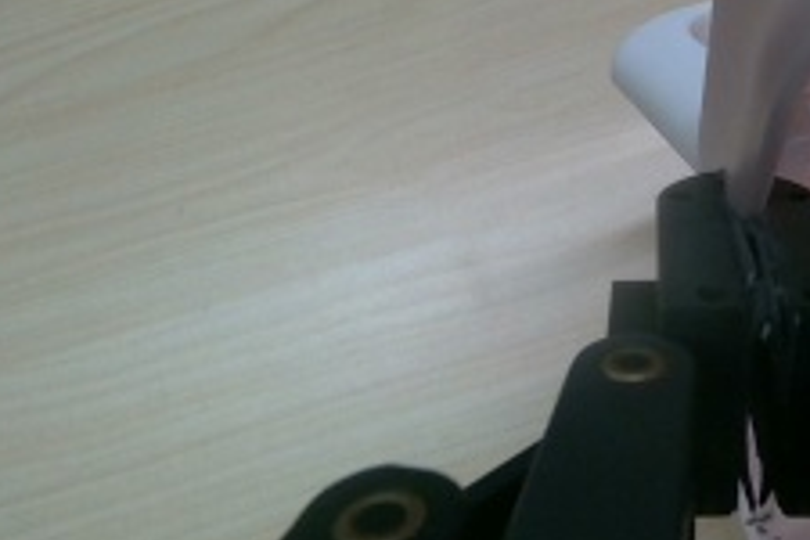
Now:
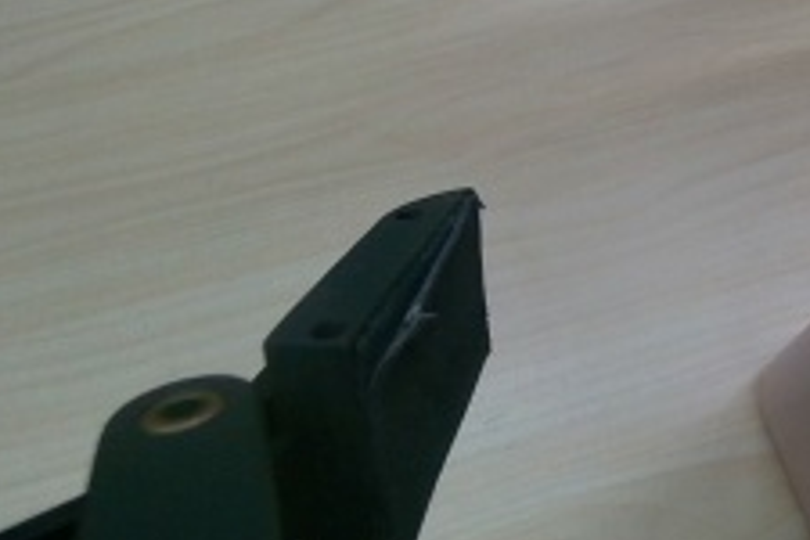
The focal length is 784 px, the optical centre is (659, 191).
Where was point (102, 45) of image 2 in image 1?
[68, 71]
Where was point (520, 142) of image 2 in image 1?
[472, 165]
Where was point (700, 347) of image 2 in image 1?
hidden
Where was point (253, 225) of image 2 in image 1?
[223, 254]
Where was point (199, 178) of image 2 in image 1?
[171, 208]
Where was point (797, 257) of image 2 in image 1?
hidden
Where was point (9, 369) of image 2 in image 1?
[22, 391]
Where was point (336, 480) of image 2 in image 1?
on the gripper
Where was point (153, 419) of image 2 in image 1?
on the gripper
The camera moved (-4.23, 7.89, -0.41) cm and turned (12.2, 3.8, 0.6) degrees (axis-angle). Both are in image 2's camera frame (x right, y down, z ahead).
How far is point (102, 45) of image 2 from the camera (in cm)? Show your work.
Match in image 1: (68, 71)
Lens distortion: small
With the camera's turn undone = (68, 71) rotated by (-12.2, -3.8, -0.6) degrees = (-12, 244)
Shift in y = 244 - 45 = 199 px
Pixels from centre = 244 - 191 = 53 px
Depth = (focal length * move down - pixels from centre * move ahead) / shift = (784 * 7.89 - 53 * (-0.41)) / 199 = (6185.76 - (-21.73)) / 199 = 6207.49 / 199 = 31.2 cm
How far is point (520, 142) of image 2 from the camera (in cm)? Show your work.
Match in image 1: (472, 165)
Lens distortion: small
With the camera's turn undone = (472, 165) rotated by (-12.2, -3.8, -0.6) degrees = (413, 337)
Shift in y = 337 - 142 = 195 px
Pixels from centre = 337 - 191 = 146 px
Depth = (focal length * move down - pixels from centre * move ahead) / shift = (784 * 7.89 - 146 * (-0.41)) / 195 = (6185.76 - (-59.86)) / 195 = 6245.62 / 195 = 32.0 cm
